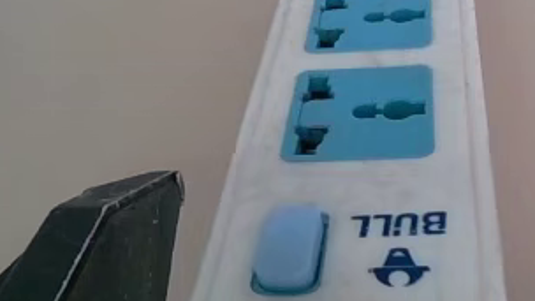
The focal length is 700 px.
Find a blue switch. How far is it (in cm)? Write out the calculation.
Position in the image: (291, 240)
Endpoints: (257, 246), (322, 255)
Size in pixels = √((322 − 257)² + (255 − 246)²) = 66 px
Physical size ≈ 1.2 cm
Depth = focal length × physical size / size in pixels = 700 × 1.2 / 66 = 12.7 cm
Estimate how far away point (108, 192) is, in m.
0.084
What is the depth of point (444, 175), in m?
0.140
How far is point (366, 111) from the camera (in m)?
0.162
